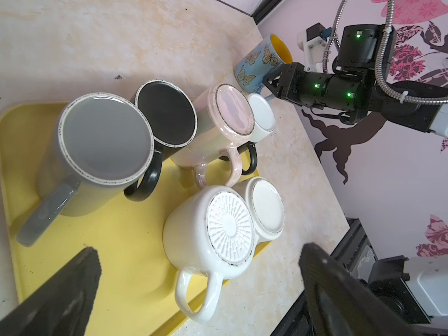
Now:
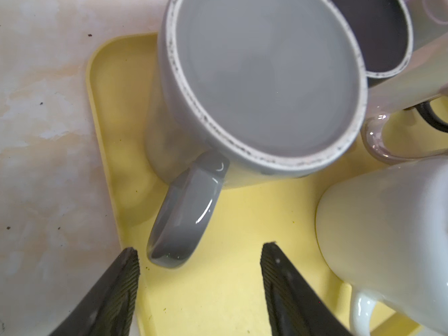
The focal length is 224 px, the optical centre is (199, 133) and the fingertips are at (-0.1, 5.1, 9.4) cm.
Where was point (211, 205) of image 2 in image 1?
[65, 203]
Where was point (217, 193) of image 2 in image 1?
[70, 197]
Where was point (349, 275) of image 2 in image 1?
[177, 261]
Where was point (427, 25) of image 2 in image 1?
[206, 123]
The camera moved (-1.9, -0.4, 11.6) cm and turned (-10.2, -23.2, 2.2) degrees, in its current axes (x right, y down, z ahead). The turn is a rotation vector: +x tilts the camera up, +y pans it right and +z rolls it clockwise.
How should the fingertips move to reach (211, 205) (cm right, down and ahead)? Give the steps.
Match in image 1: (65, 203)
Lens distortion: small, but non-square pixels can throw off triangulation
Estimated depth ≈ 8.1 cm
Right of the camera ≈ 0.4 cm
Down from the camera ≈ 2.4 cm
From the fingertips = (right, down, depth) - fingertips = (0.4, 2.4, 8.1) - (-0.1, 5.1, 9.4) = (0.5, -2.7, -1.3) cm
If I closed now, would that point be between the fingertips? no
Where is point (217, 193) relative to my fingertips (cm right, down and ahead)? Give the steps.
Match in image 1: (70, 197)
Lens distortion: small, but non-square pixels can throw off triangulation
Estimated depth ≈ 8.1 cm
Right of the camera ≈ 0.7 cm
Down from the camera ≈ 2.0 cm
From the fingertips = (right, down, depth) - fingertips = (0.7, 2.0, 8.1) - (-0.1, 5.1, 9.4) = (0.8, -3.1, -1.3) cm
If I closed now, would that point be between the fingertips? no
